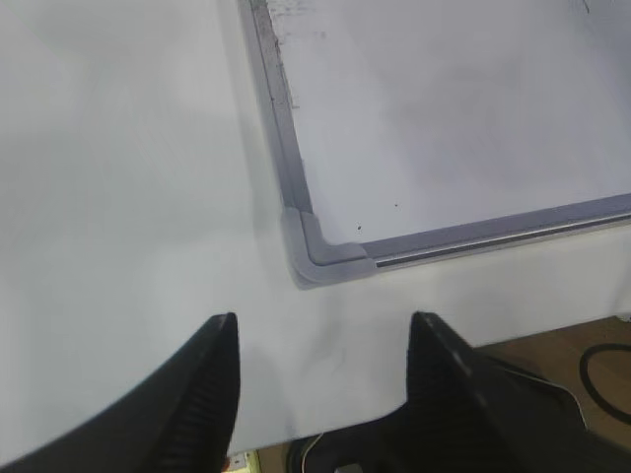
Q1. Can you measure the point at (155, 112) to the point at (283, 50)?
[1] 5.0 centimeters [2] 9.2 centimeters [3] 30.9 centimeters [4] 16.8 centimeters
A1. [2] 9.2 centimeters

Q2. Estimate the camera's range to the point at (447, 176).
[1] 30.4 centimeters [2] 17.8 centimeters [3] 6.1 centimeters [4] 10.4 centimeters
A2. [1] 30.4 centimeters

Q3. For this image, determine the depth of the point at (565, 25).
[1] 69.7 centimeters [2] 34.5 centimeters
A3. [2] 34.5 centimeters

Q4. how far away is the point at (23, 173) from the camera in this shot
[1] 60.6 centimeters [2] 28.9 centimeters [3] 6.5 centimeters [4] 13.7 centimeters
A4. [2] 28.9 centimeters

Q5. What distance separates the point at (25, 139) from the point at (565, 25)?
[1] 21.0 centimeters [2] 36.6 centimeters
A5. [2] 36.6 centimeters

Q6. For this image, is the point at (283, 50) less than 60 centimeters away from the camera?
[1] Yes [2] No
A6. [1] Yes

